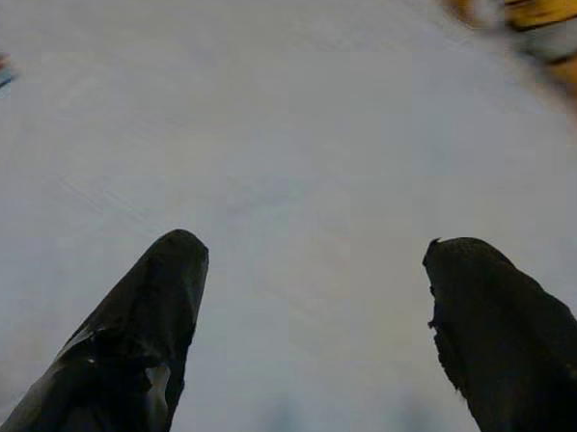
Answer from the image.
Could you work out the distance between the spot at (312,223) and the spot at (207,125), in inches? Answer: 5.9 inches
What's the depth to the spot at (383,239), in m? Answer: 0.293 metres
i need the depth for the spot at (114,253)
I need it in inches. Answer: 10.9 inches
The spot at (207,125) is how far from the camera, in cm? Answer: 37.0 centimetres
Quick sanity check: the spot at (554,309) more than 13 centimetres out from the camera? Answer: no
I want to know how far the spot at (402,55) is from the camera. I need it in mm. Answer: 466 millimetres
